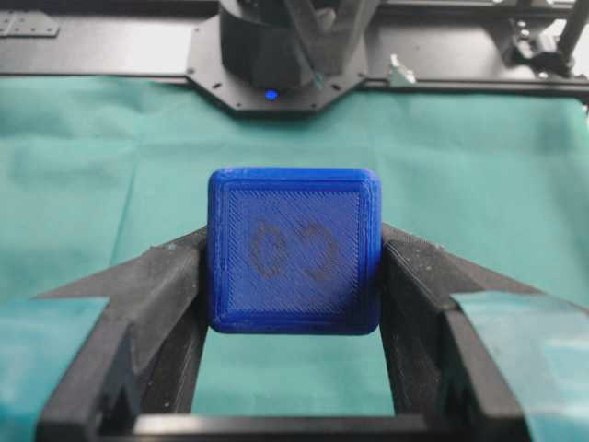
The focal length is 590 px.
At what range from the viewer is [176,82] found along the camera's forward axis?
0.645 metres

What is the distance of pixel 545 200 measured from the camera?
1.861 feet

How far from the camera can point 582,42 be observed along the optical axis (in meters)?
0.728

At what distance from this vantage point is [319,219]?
15.4 centimetres

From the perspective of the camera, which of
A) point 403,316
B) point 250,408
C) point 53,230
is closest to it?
point 403,316

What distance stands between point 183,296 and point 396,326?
0.163 feet

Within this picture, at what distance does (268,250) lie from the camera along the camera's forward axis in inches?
6.12

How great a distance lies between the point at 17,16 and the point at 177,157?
1.087ft

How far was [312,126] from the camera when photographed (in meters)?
0.618

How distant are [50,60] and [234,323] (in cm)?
62.4

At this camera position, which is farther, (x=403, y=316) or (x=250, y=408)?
(x=250, y=408)

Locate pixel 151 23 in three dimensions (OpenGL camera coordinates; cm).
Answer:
(-16.6, 24.3, -73.0)

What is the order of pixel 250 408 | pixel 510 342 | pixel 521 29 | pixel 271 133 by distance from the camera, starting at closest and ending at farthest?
1. pixel 510 342
2. pixel 250 408
3. pixel 271 133
4. pixel 521 29

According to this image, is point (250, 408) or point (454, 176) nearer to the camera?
point (250, 408)

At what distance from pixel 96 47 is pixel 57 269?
0.318 m

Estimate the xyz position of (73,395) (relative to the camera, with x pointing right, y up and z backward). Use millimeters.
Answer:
(-32, -27, -89)

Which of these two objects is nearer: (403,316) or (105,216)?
(403,316)

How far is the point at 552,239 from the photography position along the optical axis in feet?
1.766

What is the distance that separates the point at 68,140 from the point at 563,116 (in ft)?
1.733

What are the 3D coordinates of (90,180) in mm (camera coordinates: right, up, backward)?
(-187, 36, -566)

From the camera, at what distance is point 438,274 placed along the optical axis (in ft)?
0.383

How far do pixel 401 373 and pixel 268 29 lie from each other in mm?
501

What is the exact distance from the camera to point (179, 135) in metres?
0.605
